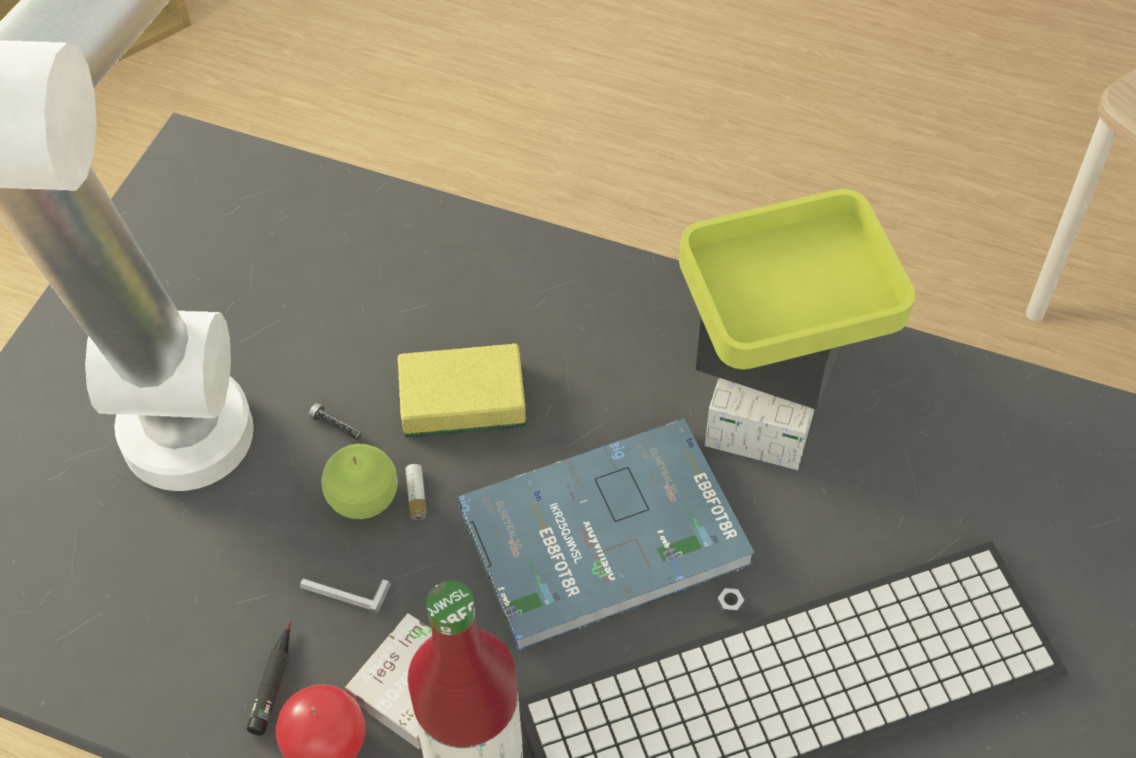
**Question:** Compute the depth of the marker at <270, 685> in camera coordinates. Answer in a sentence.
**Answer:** That's 1.29 metres.

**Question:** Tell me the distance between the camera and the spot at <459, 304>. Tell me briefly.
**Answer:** Maybe 1.53 metres.

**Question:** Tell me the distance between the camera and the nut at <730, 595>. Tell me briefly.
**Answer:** Close to 1.34 metres.

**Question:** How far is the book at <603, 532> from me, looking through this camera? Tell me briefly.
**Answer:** Roughly 1.36 metres.

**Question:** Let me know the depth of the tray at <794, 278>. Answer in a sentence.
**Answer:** It's about 1.36 metres away.

